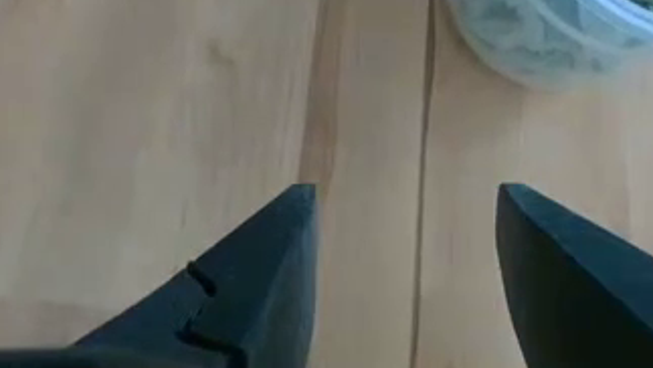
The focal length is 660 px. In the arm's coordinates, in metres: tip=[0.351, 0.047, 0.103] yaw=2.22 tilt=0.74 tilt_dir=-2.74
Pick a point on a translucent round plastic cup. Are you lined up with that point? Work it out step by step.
Translucent round plastic cup: at (554, 29)
Going straight down, the gripper lands at: (316, 282)
Error right in the image ≈ 0.062 m
Error up in the image ≈ 0.071 m
Image right, in the arm's axes = (cos(yaw), sin(yaw)) = (cos(2.22), sin(2.22)) = (-0.605, 0.797)
Image up, in the arm's axes = (-sin(yaw), cos(yaw)) = (-0.797, -0.605)
Move = error right · image right + error up · image up = 0.062 · (-0.605, 0.797) + 0.071 · (-0.797, -0.605) = (-0.094, 0.006) m
New position = tip + move = (0.351, 0.047) + (-0.094, 0.006) = (0.257, 0.053) m
Distance to move = √((-0.094)² + 0.006²) = 0.094 m
Lined up (within 0.02 m)? 0.094 ≥ 0.02, so no
